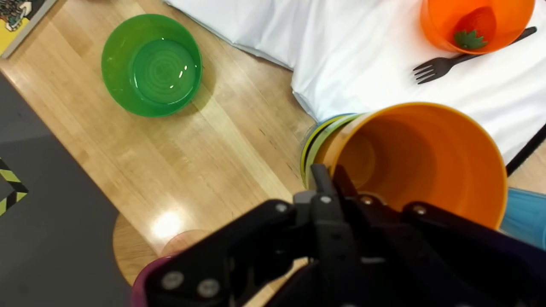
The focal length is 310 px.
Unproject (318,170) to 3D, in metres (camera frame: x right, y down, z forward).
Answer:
(0.023, 0.009, 0.157)

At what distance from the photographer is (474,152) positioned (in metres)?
0.181

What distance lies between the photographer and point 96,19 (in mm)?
412

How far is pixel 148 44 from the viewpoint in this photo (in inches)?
16.00

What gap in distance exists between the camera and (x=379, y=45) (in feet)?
1.321

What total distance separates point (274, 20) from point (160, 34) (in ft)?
0.484

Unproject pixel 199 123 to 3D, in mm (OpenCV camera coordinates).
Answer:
(-100, -41, 422)

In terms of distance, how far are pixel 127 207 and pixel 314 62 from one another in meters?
0.323

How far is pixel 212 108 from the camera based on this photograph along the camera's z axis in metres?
0.420

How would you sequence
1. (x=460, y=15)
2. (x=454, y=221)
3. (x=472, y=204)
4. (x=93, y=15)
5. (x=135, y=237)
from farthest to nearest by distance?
(x=135, y=237) > (x=93, y=15) > (x=460, y=15) > (x=472, y=204) > (x=454, y=221)

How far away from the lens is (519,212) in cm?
35.6

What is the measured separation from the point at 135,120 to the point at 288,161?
21.6 cm

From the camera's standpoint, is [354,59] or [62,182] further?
[62,182]

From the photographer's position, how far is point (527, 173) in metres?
0.417

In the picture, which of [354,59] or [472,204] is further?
[354,59]

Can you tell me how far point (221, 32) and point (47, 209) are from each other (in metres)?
1.553

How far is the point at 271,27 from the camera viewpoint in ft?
1.242

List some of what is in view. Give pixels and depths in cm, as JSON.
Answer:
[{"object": "green bowl", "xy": [117, 70], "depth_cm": 39.1}, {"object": "red strawberry", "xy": [479, 26], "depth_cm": 35.7}, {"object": "orange cup", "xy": [431, 162], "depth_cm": 21.3}]
